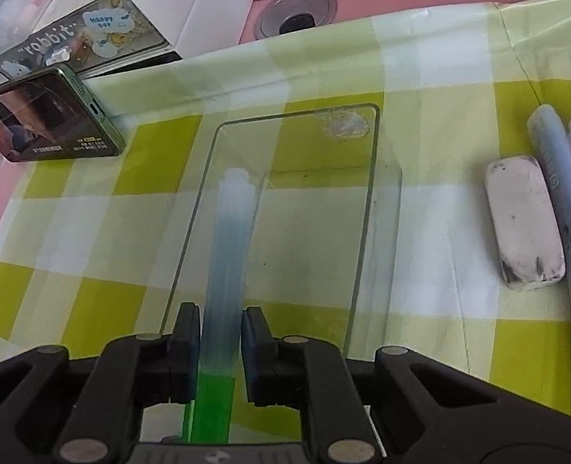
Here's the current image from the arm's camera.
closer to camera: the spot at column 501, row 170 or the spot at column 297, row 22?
Looking at the spot at column 501, row 170 and the spot at column 297, row 22, the camera sits closer to the spot at column 501, row 170.
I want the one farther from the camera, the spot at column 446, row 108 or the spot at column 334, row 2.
Of the spot at column 446, row 108 and the spot at column 334, row 2, the more distant from the viewpoint is the spot at column 334, row 2.
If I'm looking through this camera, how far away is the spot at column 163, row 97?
The estimated depth of the spot at column 163, row 97 from the camera is 10.0 inches.
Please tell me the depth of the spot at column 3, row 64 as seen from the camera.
The picture puts the spot at column 3, row 64 at a depth of 9.8 inches.
